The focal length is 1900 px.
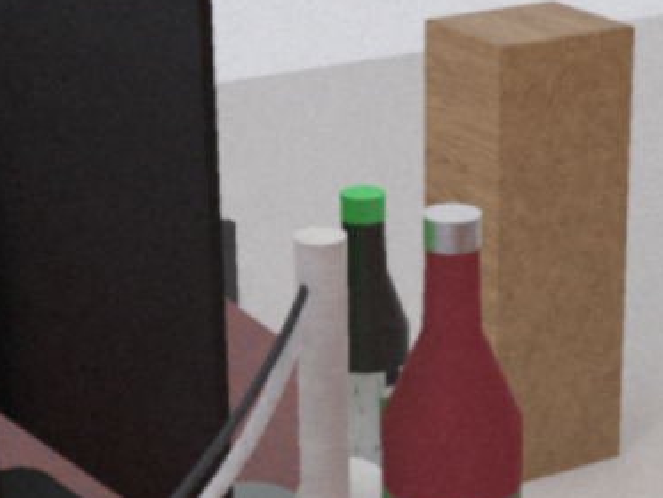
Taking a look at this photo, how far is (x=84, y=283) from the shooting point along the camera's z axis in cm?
104.8

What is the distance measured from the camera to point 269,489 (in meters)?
1.33

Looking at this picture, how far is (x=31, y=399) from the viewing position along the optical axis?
3.736 ft

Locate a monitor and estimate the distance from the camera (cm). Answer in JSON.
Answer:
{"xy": [7, 173], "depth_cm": 109.5}

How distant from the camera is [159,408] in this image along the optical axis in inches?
39.78

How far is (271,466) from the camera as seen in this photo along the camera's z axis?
4.520ft

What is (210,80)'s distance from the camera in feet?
2.97

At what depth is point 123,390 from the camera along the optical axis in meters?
1.04

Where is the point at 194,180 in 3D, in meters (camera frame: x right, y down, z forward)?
(-0.067, -0.033, 0.929)

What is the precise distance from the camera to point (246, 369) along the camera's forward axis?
1.55m
